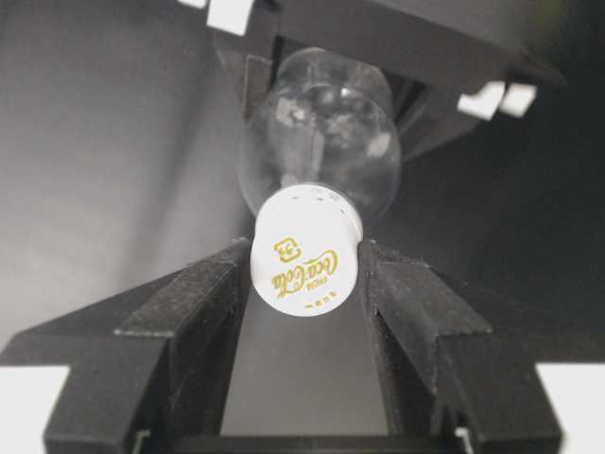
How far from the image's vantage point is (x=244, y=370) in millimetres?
414

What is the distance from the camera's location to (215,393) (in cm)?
13.0

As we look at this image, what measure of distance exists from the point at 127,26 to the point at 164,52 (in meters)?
0.024

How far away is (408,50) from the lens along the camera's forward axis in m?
0.152

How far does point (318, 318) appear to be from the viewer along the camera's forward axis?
39.1 cm

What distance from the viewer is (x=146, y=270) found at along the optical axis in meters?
0.390

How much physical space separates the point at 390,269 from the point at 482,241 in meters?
0.251

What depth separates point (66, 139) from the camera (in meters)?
0.361

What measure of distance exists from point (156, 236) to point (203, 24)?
0.428 ft

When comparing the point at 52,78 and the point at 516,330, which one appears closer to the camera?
the point at 516,330

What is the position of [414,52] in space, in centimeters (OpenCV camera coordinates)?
(2.9, -4.5, 15.1)

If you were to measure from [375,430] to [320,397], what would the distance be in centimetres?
4.5

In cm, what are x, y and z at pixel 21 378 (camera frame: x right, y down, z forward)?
(-3.6, 1.8, 8.0)

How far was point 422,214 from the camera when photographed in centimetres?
35.7

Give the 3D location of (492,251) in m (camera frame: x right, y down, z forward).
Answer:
(0.114, 0.009, 0.362)

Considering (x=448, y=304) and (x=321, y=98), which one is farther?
(x=321, y=98)

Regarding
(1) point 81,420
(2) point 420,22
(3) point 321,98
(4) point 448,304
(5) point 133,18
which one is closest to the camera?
(1) point 81,420

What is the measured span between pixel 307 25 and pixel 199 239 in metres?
0.239

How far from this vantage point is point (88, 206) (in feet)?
1.237

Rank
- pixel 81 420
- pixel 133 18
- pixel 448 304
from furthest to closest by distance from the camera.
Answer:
pixel 133 18, pixel 448 304, pixel 81 420

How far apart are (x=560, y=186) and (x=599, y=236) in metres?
0.040

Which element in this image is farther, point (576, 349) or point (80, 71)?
point (80, 71)

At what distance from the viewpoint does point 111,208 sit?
0.376m
